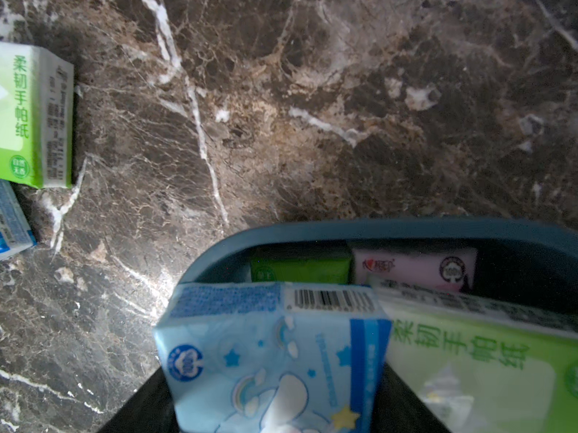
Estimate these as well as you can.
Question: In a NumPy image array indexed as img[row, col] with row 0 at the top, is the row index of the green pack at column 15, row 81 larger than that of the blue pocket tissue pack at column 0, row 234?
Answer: no

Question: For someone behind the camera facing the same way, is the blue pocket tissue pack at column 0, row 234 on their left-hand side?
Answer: yes

